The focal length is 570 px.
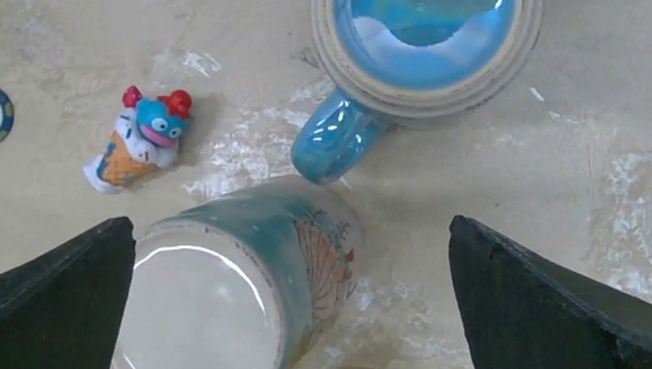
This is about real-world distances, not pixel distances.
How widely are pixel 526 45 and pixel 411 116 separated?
46 millimetres

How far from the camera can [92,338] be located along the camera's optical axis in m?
0.121

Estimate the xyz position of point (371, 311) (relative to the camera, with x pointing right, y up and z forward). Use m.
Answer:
(0.026, -0.072, 0.330)

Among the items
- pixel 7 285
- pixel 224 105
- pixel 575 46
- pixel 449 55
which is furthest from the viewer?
pixel 224 105

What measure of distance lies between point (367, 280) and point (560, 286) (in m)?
0.240

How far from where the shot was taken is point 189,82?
342 millimetres

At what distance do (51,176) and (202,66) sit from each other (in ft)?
0.419

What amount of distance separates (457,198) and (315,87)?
10.1cm

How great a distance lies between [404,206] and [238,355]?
0.151m

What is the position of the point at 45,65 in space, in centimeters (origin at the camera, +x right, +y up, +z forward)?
(-18.5, 7.9, 36.1)

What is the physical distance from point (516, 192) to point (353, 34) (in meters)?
0.150

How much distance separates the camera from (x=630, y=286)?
0.993 feet

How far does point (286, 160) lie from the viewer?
33.4 centimetres

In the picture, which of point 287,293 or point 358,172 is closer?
point 287,293

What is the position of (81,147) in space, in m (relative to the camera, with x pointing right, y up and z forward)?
(-0.158, 0.024, 0.360)

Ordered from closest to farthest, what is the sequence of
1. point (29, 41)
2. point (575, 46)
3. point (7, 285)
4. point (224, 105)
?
point (7, 285) → point (575, 46) → point (224, 105) → point (29, 41)

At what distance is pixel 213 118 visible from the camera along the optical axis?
0.341 m

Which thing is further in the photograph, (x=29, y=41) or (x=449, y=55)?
(x=29, y=41)

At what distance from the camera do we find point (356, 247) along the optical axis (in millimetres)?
307

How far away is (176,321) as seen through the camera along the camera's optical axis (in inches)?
8.04

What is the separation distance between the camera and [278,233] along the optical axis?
22.5cm

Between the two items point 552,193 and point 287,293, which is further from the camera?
point 552,193

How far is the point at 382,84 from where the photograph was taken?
8.16 inches
